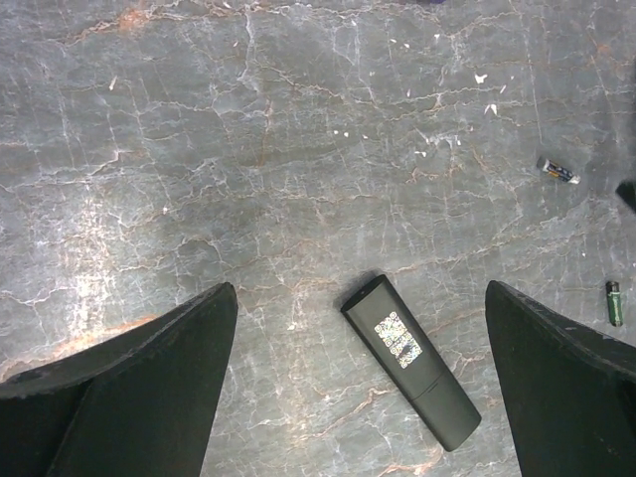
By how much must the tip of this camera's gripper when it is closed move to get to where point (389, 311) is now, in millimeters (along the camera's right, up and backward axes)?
(34, -31, -141)

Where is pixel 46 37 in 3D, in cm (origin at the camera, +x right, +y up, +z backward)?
(-13.7, 10.2, -23.3)

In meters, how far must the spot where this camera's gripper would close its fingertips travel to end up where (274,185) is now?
0.14

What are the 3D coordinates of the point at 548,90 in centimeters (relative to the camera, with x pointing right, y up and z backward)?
(18.8, 12.1, -33.2)

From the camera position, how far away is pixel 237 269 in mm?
272

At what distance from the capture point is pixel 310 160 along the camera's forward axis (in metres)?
0.28

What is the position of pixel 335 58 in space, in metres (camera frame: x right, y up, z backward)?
(0.012, 0.117, -0.278)

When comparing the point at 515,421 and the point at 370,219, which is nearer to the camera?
the point at 515,421

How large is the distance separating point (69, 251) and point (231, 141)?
10.6cm

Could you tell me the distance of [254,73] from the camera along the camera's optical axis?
26.4 cm

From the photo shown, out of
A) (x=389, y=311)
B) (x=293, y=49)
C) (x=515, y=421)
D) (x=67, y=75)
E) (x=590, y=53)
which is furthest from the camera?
(x=590, y=53)

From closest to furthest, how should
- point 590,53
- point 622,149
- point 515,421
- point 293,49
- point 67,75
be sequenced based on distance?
point 515,421, point 67,75, point 293,49, point 590,53, point 622,149

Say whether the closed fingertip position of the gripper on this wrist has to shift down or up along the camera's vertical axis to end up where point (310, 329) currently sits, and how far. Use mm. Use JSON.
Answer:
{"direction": "down", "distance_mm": 42}

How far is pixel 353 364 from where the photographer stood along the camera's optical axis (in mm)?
302

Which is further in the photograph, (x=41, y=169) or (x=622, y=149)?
(x=622, y=149)

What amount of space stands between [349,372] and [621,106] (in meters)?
0.34

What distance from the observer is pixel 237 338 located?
27.6 centimetres

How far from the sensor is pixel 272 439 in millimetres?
289

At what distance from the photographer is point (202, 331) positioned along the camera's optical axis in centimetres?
12.1

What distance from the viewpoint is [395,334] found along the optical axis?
292 millimetres

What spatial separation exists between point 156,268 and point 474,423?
25.8 cm

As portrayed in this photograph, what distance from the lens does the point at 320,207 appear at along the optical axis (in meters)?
0.28

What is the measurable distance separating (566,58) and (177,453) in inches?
15.26

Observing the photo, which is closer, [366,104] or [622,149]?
[366,104]

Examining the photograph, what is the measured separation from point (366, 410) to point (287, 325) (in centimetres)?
9.0

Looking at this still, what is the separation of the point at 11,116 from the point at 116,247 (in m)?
0.08

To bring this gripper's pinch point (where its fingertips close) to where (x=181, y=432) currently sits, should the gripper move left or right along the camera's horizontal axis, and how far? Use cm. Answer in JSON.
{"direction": "left", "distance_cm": 4.8}
